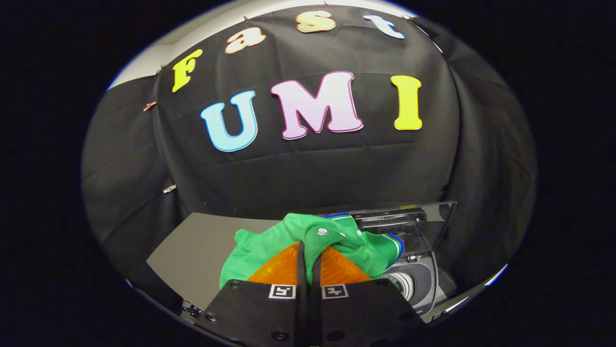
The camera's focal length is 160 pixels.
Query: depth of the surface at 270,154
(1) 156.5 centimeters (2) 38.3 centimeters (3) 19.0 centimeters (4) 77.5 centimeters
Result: (4)
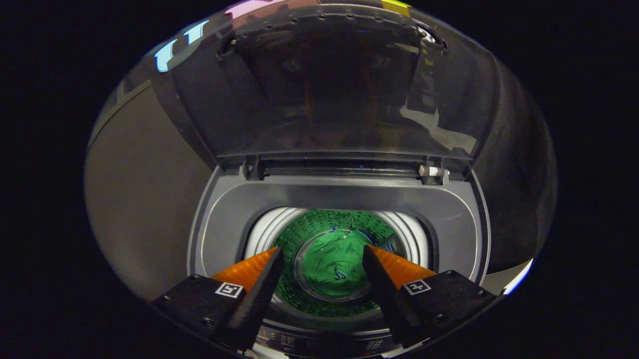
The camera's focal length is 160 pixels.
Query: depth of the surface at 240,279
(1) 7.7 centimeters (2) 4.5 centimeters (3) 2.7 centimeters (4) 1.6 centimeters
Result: (1)
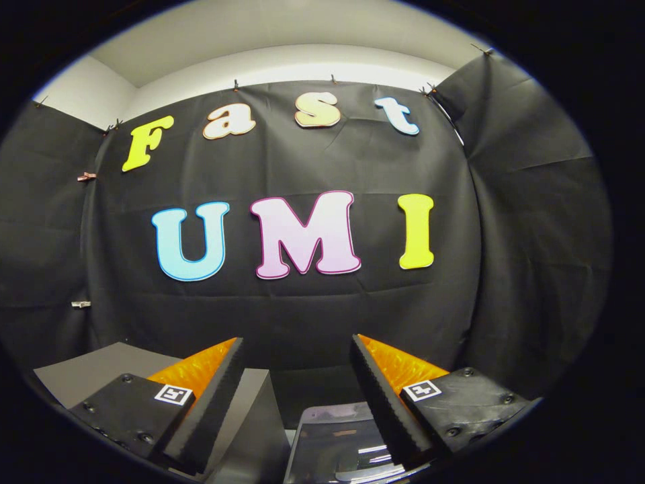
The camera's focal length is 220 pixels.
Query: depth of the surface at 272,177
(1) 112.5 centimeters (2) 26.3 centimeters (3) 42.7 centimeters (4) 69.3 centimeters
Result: (4)
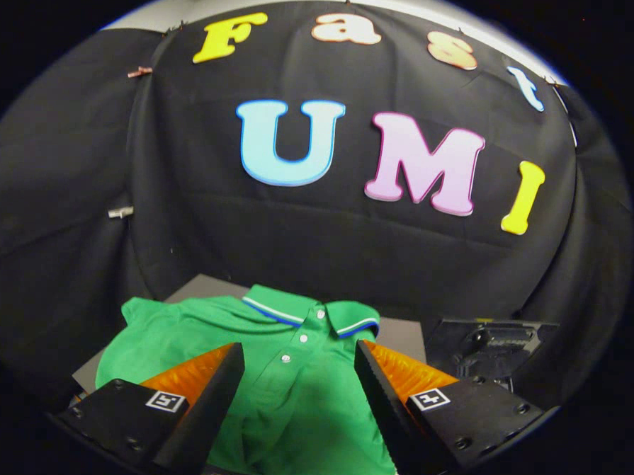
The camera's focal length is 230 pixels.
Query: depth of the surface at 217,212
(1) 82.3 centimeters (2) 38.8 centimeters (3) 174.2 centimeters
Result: (1)
